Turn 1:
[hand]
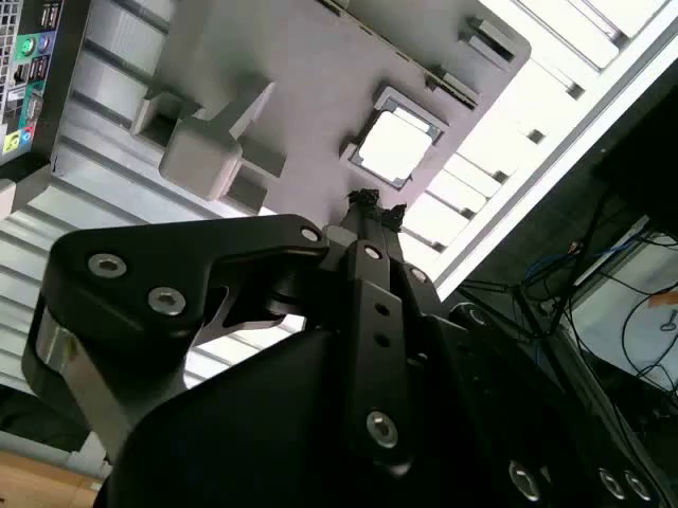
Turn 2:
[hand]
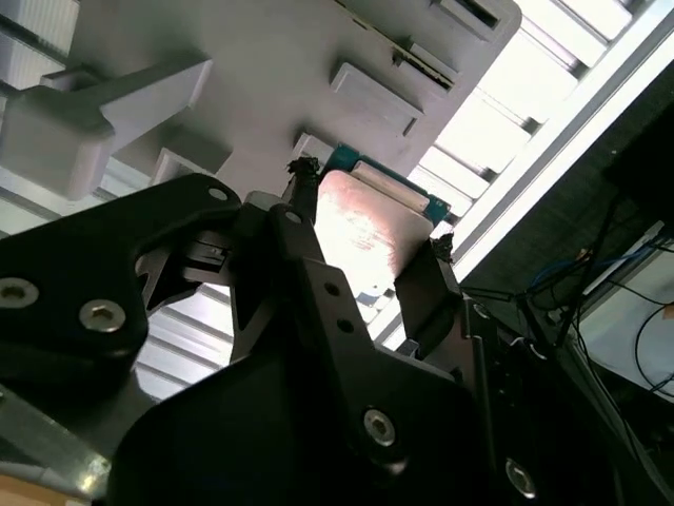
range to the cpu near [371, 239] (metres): 0.145
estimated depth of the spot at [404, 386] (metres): 0.078
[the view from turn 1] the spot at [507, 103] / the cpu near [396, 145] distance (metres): 0.091
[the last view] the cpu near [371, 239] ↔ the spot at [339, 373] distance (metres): 0.082
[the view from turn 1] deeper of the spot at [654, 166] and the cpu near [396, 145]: spot at [654, 166]
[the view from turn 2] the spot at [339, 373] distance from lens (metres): 0.068
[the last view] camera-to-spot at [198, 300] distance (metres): 0.353
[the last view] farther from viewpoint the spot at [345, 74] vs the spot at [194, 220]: spot at [345, 74]
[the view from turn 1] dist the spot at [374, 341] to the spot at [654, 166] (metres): 1.310
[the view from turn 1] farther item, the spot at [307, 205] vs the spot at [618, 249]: spot at [618, 249]
